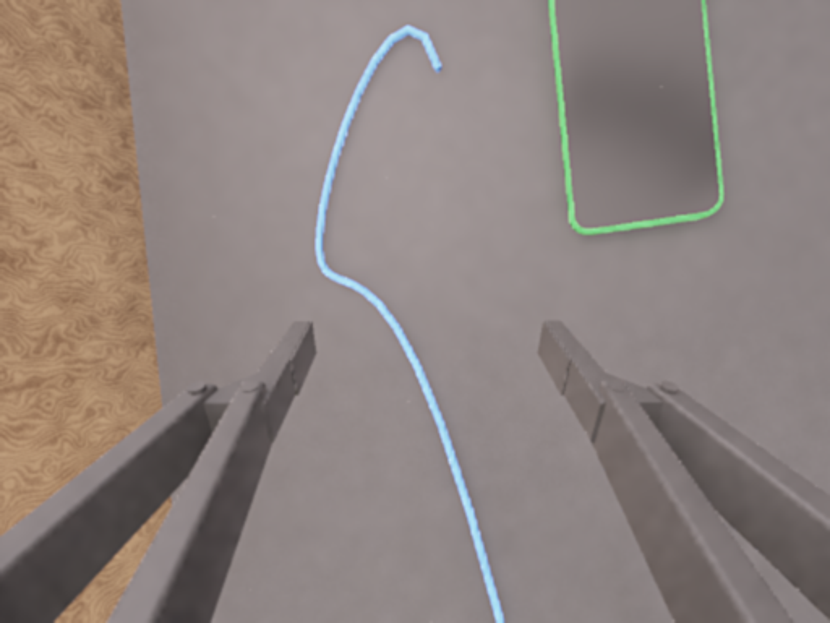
[request] Would pixel x=261, y=93 remain out ahead of the end effector after it moves 5 inches forward?
[reply] Yes
[request] Would pixel x=678, y=346 remain out ahead of the end effector after it moves 3 inches forward?
[reply] No
[request] Would the phone remain out ahead of the end effector after it moves 2 inches forward?
[reply] Yes
